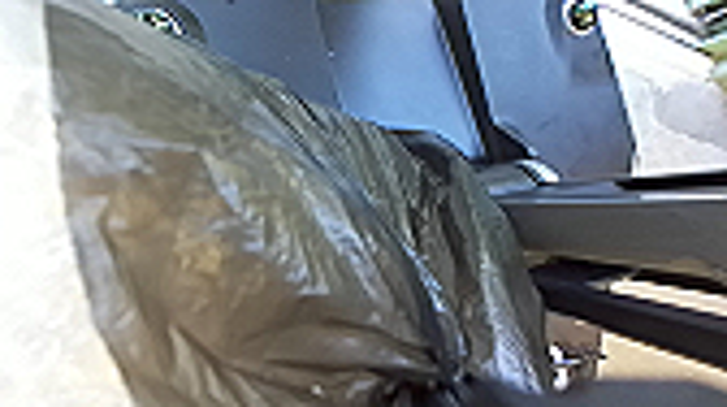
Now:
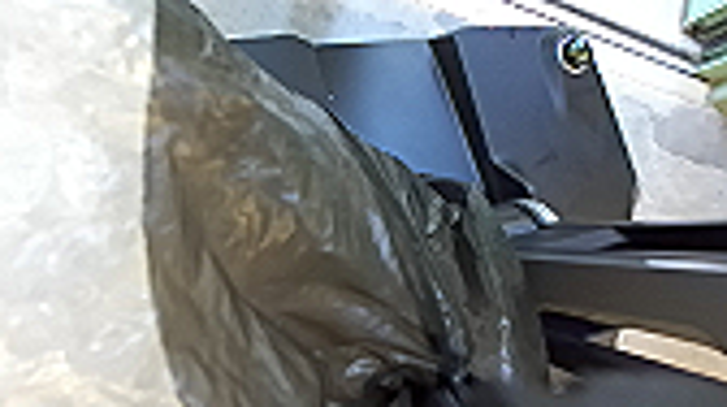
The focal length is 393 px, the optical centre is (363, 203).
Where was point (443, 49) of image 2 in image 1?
[447, 5]
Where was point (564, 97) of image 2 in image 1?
[568, 59]
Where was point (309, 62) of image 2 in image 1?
[309, 12]
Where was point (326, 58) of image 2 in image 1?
[327, 11]
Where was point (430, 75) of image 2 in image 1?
[431, 27]
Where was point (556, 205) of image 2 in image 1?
[556, 166]
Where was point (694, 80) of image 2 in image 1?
[698, 54]
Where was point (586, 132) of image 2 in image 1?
[588, 96]
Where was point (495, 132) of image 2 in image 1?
[497, 92]
